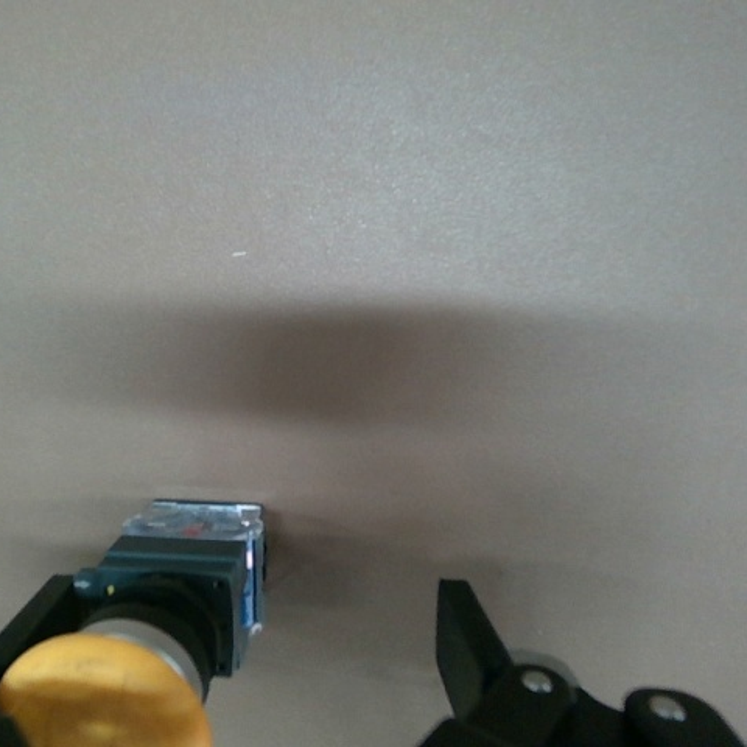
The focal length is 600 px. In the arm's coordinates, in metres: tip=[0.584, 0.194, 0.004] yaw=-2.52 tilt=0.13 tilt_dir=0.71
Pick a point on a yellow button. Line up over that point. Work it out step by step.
Yellow button: pixel (101, 694)
Going straight down, the gripper lands at: (266, 595)
Gap right in the picture ~ -0.015 m
Gap up in the picture ~ 0.015 m, ignoring height (the point only appears below the landing spot because of the viewpoint)
Picture right, in the arm's axes = (cos(yaw), sin(yaw)) = (cos(-2.52), sin(-2.52)) = (-0.813, -0.582)
Picture up, in the arm's axes = (-sin(yaw), cos(yaw)) = (0.582, -0.813)
Move = gap right * picture right + gap up * picture up = -0.015 * (-0.813, -0.582) + 0.015 * (0.582, -0.813) = (0.021, -0.003) m
New position = tip + move = (0.584, 0.194) + (0.021, -0.003) = (0.605, 0.191) m
Distance to move = sqrt(0.021**2 + (-0.003)**2) = 0.021 m
Already lined up (within 0.02 m)? 0.021 >= 0.02, so no
